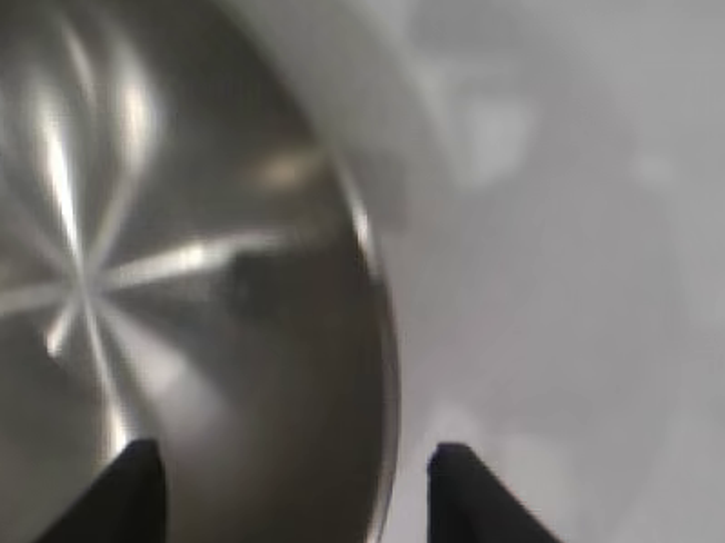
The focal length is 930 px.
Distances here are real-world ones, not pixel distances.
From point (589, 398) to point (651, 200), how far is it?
6.0 centimetres

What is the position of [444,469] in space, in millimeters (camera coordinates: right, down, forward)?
(10, 24, 115)

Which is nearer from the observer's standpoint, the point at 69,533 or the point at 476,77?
the point at 69,533

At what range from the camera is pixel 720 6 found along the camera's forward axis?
257 millimetres

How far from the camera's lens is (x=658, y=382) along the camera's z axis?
0.272m

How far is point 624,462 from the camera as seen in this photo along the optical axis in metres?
0.277

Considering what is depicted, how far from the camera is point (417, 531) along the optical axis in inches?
11.65

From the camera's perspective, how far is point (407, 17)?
0.277m

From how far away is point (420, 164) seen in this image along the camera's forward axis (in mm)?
281

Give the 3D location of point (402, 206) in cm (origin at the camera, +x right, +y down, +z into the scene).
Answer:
(1.2, -2.0, 28.4)

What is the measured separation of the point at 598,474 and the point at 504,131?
0.104 m

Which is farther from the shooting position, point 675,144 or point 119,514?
point 675,144

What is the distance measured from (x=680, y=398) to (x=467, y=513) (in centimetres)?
18.7

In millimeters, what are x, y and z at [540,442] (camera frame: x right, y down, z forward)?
(53, 51, 283)

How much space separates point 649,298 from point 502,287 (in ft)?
0.133

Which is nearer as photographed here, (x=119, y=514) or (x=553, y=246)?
(x=119, y=514)

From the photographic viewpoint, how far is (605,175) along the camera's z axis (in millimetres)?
269

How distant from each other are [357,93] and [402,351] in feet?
0.264

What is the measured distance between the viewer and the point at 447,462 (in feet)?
0.377

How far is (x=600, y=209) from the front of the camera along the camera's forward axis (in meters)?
0.270

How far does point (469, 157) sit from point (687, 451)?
10.4 cm
